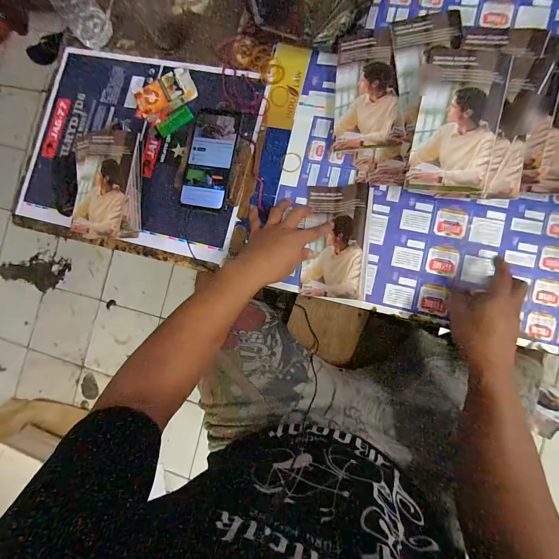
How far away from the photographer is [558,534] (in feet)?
0.943

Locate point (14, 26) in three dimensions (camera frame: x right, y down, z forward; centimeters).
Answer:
(-119.5, -114.1, 134.3)

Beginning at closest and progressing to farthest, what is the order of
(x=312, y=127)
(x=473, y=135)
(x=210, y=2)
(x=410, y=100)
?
(x=473, y=135), (x=410, y=100), (x=312, y=127), (x=210, y=2)

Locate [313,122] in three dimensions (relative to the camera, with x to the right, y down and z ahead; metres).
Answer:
(0.056, -0.259, 0.492)

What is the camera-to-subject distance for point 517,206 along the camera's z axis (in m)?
0.437

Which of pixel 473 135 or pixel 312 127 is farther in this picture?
pixel 312 127

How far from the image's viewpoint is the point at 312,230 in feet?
1.451

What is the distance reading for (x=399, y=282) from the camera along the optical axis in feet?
1.494

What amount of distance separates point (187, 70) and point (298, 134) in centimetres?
23.1

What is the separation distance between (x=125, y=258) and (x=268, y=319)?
1072 mm

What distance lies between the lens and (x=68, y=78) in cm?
56.3

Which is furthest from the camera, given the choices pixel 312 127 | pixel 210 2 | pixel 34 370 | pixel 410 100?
pixel 34 370

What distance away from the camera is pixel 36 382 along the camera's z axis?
4.737 ft

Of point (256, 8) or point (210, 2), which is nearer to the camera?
point (256, 8)

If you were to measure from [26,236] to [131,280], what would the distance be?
0.544 metres

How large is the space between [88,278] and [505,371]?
1524mm

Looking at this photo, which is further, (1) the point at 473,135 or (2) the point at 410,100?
(2) the point at 410,100

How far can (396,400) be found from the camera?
0.449 m

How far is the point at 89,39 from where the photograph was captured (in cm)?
54.3

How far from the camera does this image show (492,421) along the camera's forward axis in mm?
345

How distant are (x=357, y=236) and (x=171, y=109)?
391 mm

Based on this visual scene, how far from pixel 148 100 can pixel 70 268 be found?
3.853ft

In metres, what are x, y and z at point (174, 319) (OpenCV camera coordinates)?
(-0.128, 0.049, 0.364)
